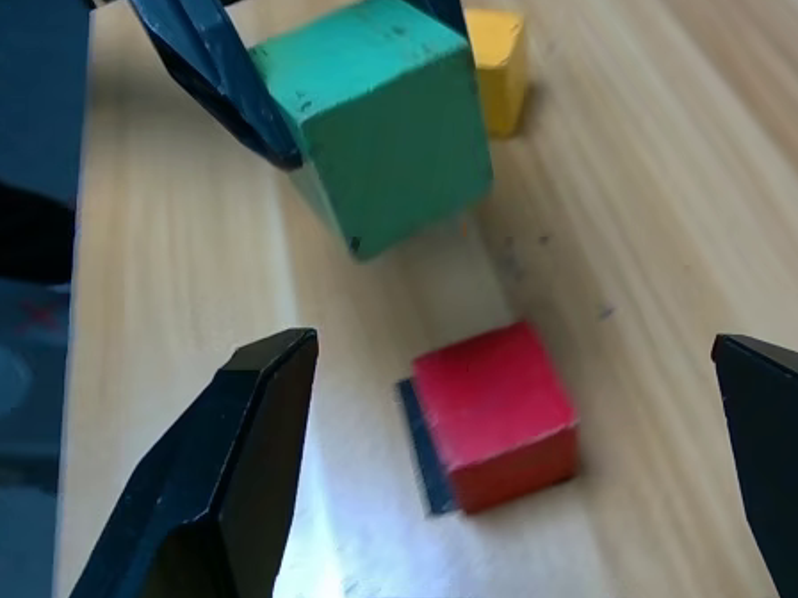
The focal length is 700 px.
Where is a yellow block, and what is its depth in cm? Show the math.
Position in the image: (497, 64)
Edge pixels: (493, 10), (516, 132)
Apparent size = √((516 - 493)² + (132 - 10)²) = 124 px
Physical size ≈ 5.6 cm
Depth = focal length · physical size / apparent size = 700 · 5.6 / 124 = 31.6 cm
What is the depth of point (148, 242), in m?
0.311
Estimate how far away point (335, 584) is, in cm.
22.0
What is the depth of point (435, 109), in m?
0.155
